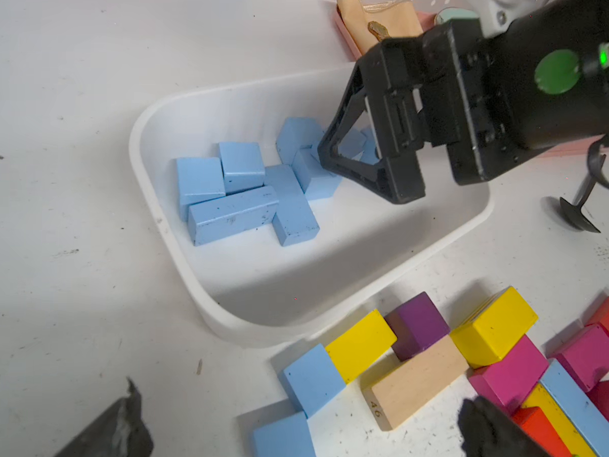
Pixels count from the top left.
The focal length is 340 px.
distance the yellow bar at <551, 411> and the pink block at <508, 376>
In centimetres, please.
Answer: approx. 3.6 centimetres
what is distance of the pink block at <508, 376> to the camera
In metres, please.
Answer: approx. 0.244 metres
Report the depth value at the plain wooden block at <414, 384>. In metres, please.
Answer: approx. 0.221 metres
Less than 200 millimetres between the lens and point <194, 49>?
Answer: no
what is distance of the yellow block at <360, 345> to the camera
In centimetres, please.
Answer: approx. 22.6 centimetres
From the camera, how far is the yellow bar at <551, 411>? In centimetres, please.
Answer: approx. 24.2 centimetres
